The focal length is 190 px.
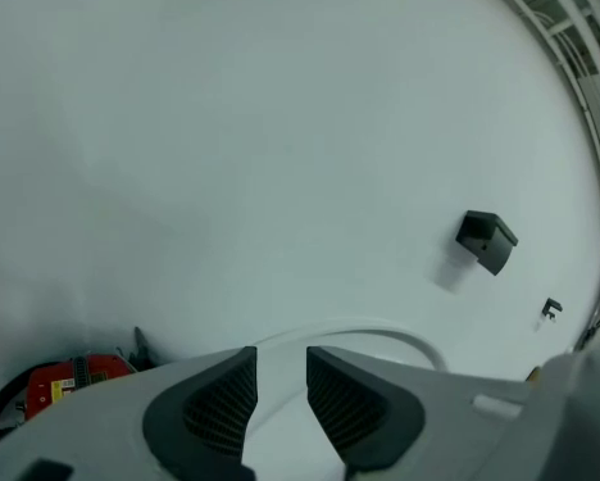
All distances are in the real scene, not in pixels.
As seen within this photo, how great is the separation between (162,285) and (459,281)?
2.988 ft

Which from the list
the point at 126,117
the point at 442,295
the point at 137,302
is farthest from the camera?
the point at 442,295

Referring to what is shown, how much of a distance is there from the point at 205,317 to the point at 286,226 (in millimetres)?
335

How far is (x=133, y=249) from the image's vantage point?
1.372 feet

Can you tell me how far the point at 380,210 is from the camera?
0.469 metres

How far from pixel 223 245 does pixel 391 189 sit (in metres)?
0.436

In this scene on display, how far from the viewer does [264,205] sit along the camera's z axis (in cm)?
43.9

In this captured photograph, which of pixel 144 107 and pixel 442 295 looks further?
pixel 442 295

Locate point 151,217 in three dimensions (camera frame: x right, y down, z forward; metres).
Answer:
(-0.371, -0.064, 0.411)

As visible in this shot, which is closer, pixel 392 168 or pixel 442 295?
pixel 392 168

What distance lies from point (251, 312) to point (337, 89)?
0.602 meters

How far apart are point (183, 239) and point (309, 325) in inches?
15.84

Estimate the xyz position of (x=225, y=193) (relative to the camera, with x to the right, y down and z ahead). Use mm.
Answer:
(-171, -112, 423)

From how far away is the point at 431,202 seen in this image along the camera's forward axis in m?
0.480

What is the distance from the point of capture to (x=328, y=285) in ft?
1.610

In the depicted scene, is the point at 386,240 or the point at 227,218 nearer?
the point at 227,218

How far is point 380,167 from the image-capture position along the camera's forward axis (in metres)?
0.450

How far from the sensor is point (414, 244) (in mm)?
497

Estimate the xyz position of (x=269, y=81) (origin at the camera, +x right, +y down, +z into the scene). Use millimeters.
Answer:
(-63, -375, 385)

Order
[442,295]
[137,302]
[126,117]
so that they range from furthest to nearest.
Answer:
1. [442,295]
2. [137,302]
3. [126,117]

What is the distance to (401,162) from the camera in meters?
0.452

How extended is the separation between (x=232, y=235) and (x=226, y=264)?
77mm

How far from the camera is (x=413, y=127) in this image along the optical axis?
1.437 feet
